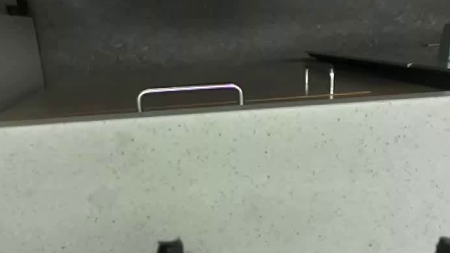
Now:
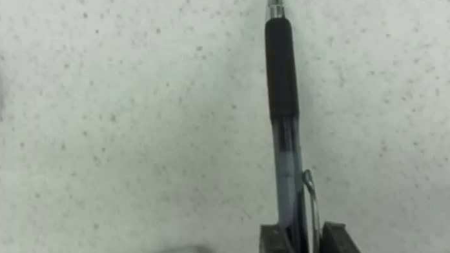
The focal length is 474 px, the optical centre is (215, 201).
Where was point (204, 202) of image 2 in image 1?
out of view
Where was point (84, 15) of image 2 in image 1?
[259, 234]
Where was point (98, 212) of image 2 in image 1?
out of view
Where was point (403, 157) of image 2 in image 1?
out of view
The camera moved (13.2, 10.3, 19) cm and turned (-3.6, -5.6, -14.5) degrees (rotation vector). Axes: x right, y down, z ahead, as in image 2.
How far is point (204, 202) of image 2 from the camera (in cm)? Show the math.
Match in image 1: out of view, so can't triangulate
Depth ≈ 25.0 cm
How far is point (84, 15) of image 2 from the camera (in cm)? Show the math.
Match in image 1: (259, 234)
Lens distortion: small
Without the rotation = (259, 234) rotated by (3.6, 5.6, 14.5) degrees = (300, 221)
Disparity in x = 300 - 84 = 216 px
Pixels from centre = 300 - 215 = 85 px
Depth = (focal length · move right - pixels from centre · move ahead) / disparity = (474 · 13.2 - 85 · 19) / 216 = (6256.8 - 1615) / 216 = 4641.8 / 216 = 21.5 cm
